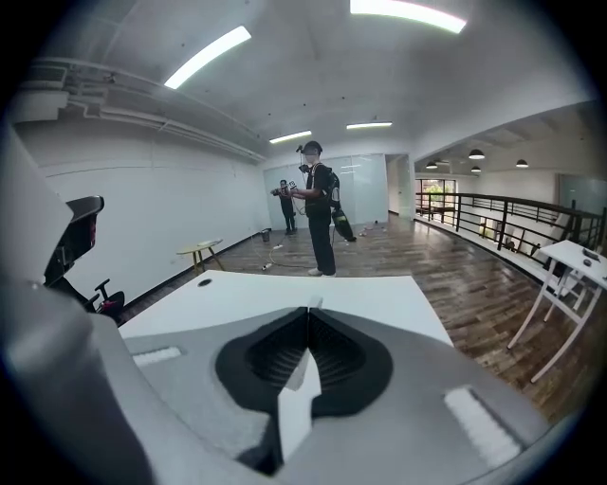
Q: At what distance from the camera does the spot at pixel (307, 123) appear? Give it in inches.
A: 140.4in.
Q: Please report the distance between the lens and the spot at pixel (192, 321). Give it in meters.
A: 0.302m.
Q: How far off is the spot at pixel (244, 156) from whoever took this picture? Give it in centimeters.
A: 380.0cm.
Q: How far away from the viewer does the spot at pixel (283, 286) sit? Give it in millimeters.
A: 452mm.
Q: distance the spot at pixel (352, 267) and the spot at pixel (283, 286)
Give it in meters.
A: 1.652m.
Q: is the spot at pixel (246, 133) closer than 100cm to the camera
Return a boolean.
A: False
